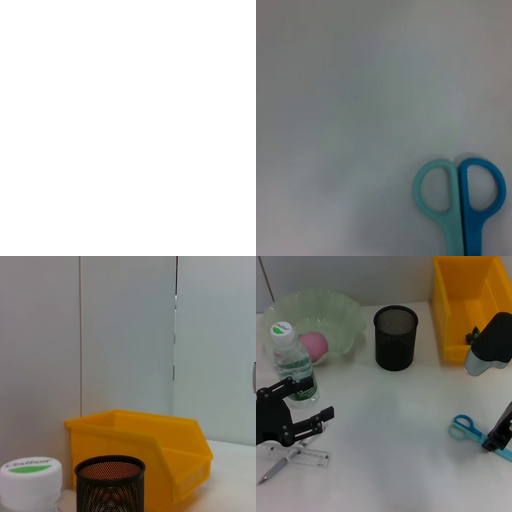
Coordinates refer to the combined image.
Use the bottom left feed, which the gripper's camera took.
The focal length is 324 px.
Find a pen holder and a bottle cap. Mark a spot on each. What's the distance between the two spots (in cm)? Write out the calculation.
Pen holder: at (110, 482), depth ≈ 34.8 cm
Bottle cap: at (30, 479), depth ≈ 16.2 cm
Difference across the image ≈ 5.9 cm
Depth difference = 34.8 - 16.2 = 18.6 cm
Total distance = √(difference across the image² + depth difference²) = √(5.9² + 18.6²) = 19.5 cm
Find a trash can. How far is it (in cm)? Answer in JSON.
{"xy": [146, 442], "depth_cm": 46.5}
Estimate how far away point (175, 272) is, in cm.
88.0
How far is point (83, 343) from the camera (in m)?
0.573
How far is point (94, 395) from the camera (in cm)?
61.1
